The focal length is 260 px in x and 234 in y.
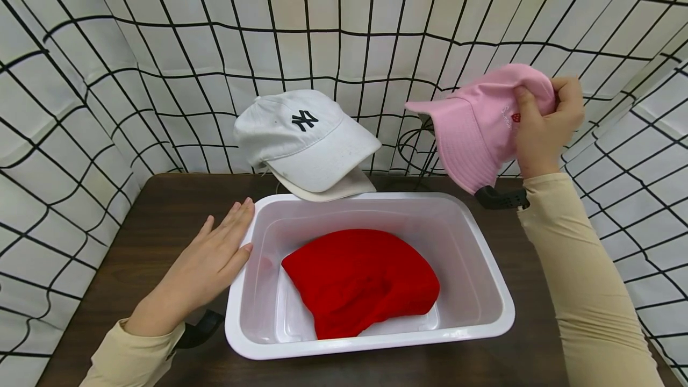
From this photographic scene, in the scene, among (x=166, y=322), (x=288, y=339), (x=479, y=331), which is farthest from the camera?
(x=288, y=339)

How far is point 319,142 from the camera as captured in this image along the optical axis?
1.266 ft

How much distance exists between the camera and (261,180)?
623 millimetres

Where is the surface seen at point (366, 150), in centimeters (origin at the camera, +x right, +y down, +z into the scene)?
(1.5, -7.0, 38.4)

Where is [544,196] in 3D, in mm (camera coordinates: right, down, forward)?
(218, 4, 302)

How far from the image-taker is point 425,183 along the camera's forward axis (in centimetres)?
59.5

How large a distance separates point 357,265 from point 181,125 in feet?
1.532

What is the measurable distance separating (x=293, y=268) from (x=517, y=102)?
1.426 feet

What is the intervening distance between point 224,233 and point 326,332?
22.4cm

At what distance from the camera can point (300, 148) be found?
0.388 metres

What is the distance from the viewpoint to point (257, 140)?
40.3cm

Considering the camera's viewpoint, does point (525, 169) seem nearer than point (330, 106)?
Yes

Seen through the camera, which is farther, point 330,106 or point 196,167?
point 196,167

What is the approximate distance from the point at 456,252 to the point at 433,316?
0.148m

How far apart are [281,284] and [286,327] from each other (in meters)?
0.078

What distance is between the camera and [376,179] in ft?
2.312

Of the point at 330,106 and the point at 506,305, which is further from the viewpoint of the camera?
the point at 330,106

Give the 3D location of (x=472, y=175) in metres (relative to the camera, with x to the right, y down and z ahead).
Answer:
(0.162, -0.027, 0.363)

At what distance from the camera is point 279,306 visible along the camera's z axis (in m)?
0.449

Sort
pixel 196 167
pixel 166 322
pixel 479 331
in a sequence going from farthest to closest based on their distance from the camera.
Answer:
1. pixel 196 167
2. pixel 479 331
3. pixel 166 322

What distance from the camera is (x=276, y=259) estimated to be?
1.534 ft

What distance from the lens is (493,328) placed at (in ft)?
0.991

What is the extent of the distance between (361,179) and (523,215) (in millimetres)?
249
